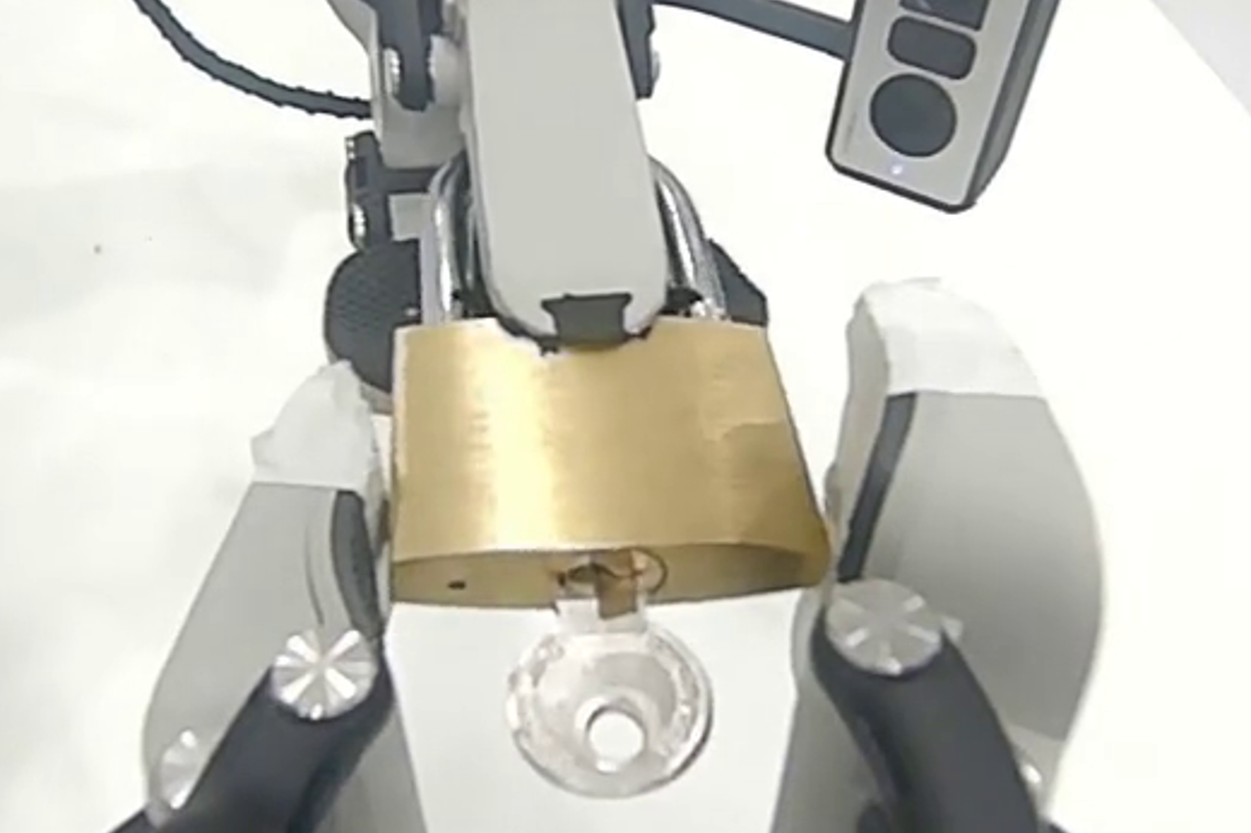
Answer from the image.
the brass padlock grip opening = 3cm.
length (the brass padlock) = 5cm.
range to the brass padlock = 12cm.
